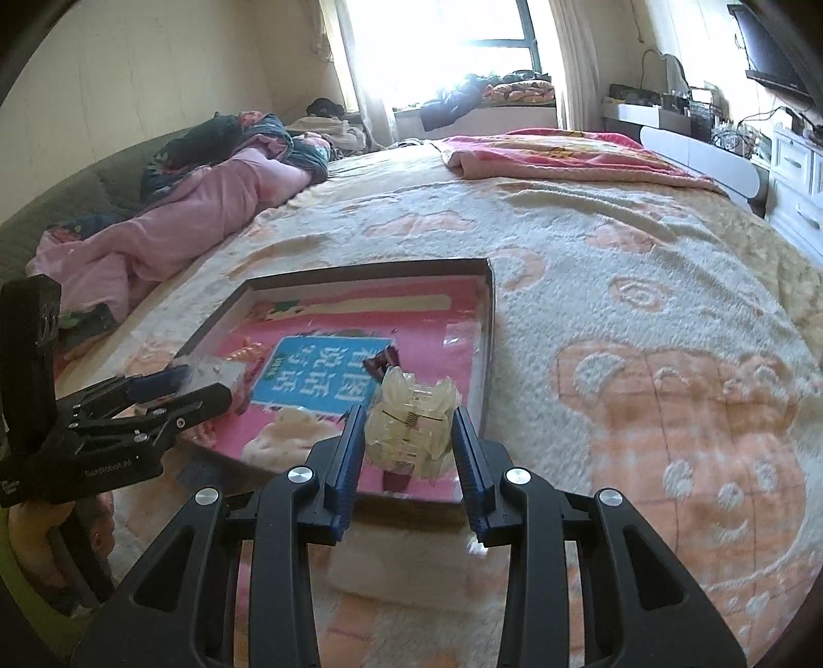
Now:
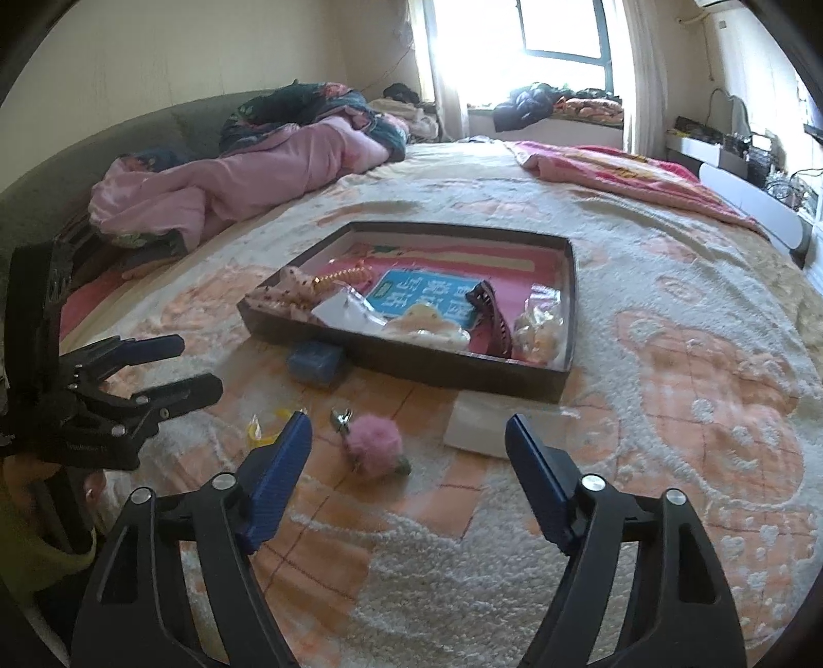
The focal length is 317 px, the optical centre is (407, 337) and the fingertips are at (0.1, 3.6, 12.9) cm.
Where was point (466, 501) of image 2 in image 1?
[355, 648]
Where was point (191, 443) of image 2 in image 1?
[124, 564]
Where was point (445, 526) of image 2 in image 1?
out of view
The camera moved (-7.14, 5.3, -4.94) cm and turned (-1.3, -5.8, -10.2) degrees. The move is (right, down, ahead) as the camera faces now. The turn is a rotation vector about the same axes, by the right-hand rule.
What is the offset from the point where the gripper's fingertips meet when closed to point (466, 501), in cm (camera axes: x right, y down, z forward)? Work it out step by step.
Same point in image 1: (355, 648)
Lens distortion: too large to triangulate
Depth ≈ 14.9 cm
Right of the camera ≈ 3.1 cm
Down from the camera ≈ 8.6 cm
From the fingertips = (right, down, depth) − fingertips = (3.1, 8.6, 14.9) − (0.1, 3.6, 12.9) = (3.0, 5.0, 2.0) cm
Between the fingers? no
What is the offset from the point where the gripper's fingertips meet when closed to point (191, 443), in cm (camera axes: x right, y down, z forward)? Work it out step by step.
Same point in image 1: (124, 564)
Lens distortion: too large to triangulate
Depth ≈ 19.4 cm
Right of the camera ≈ -16.9 cm
Down from the camera ≈ 8.2 cm
From the fingertips = (right, down, depth) − fingertips = (-16.9, 8.2, 19.4) − (0.1, 3.6, 12.9) = (-17.0, 4.6, 6.5) cm
Between the fingers? no
